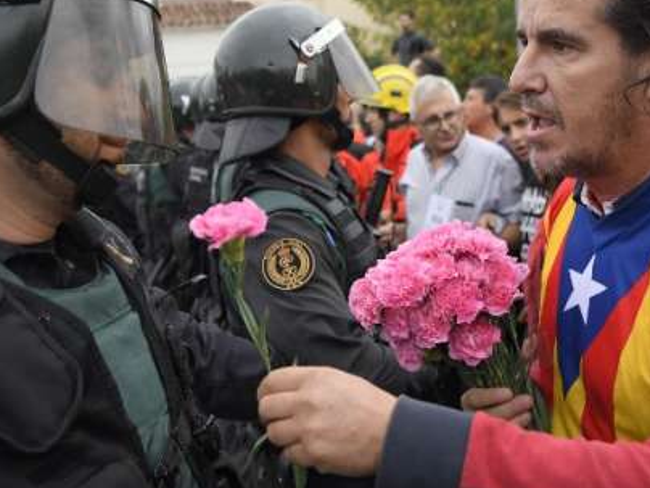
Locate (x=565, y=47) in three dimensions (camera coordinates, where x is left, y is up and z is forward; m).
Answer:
(-0.48, 0.39, 1.87)

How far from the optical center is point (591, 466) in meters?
1.45

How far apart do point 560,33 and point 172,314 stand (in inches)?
44.4

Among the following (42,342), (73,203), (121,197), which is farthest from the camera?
(121,197)

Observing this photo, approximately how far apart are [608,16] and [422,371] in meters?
1.01

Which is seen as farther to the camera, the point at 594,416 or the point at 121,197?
the point at 121,197

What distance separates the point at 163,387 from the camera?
1960 mm

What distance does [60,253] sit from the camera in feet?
6.48

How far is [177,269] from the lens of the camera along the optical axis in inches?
207

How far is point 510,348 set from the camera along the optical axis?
2141mm

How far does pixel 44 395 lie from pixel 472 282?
85cm

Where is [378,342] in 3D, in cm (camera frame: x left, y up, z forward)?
(-17, -32, 305)

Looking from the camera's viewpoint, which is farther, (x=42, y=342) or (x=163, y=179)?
(x=163, y=179)

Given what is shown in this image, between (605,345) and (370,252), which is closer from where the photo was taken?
(605,345)

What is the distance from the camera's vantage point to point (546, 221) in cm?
243

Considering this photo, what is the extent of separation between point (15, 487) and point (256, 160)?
82.1 inches

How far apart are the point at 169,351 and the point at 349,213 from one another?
1394mm

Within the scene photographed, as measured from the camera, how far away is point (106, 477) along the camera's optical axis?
165cm

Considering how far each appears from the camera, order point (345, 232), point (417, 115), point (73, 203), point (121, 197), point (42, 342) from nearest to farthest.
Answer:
point (42, 342)
point (73, 203)
point (345, 232)
point (417, 115)
point (121, 197)

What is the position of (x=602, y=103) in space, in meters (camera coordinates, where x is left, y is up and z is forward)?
(-0.55, 0.28, 1.86)

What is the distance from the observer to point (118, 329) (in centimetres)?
189

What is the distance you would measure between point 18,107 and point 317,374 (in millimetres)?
750

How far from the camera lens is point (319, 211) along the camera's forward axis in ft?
10.5
